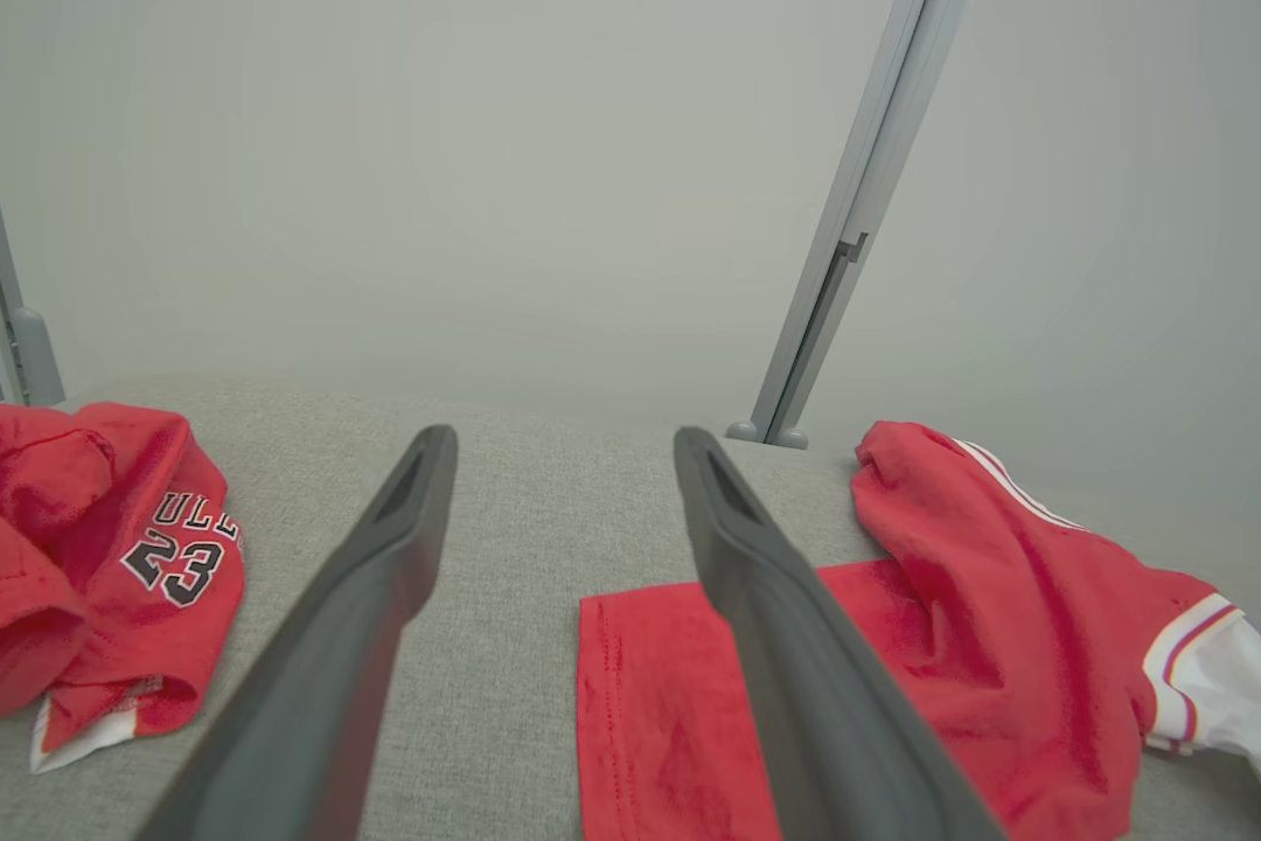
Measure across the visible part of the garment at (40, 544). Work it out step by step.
Physical span ≈ 12.7 cm
Edges: (40, 409), (40, 770)
Span in the image = 770 - 409 = 361 px
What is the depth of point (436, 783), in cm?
19.5
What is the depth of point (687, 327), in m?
0.707
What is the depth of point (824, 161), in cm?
61.7
